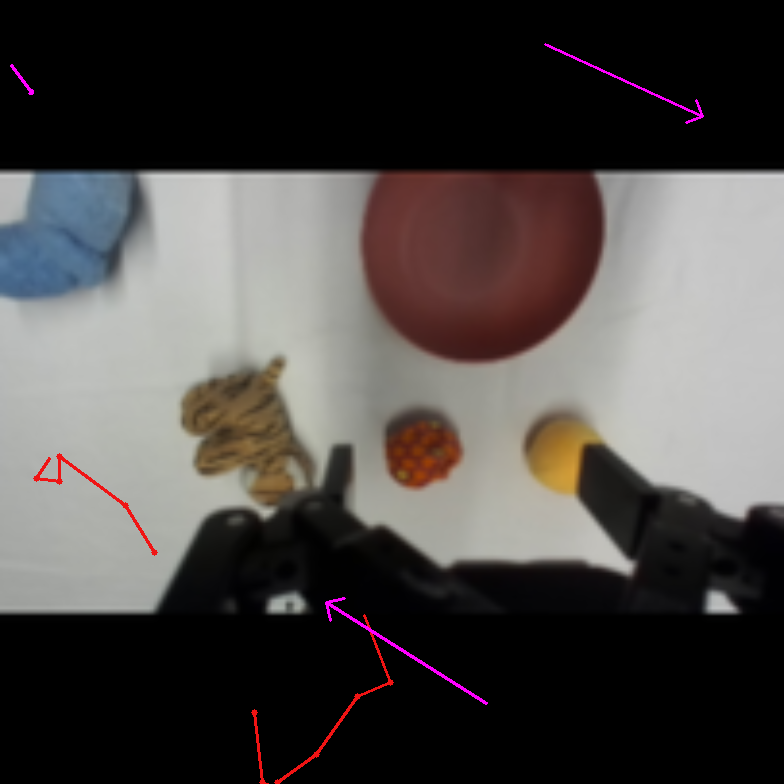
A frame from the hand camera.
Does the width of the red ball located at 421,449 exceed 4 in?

No

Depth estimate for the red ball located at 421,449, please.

Approximately 14.8 in

